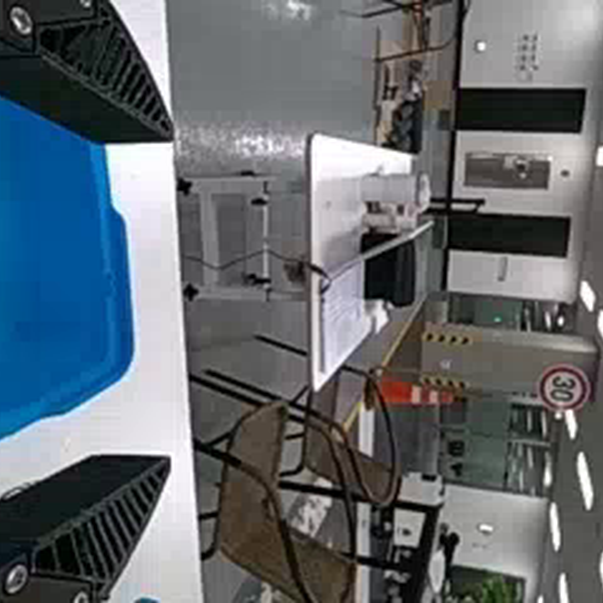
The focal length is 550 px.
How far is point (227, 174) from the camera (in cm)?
230.8
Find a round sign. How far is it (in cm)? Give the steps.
Pixel: (566, 388)
Edges: (538, 388), (591, 388)
Apparent size = 591 - 538 = 53 px
Physical size ~ 46.9 cm
Distance from the camera = focal length * physical size / apparent size = 550 * 46.9 / 53 = 486.7 cm
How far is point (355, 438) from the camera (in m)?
5.053
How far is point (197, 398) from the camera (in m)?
2.180
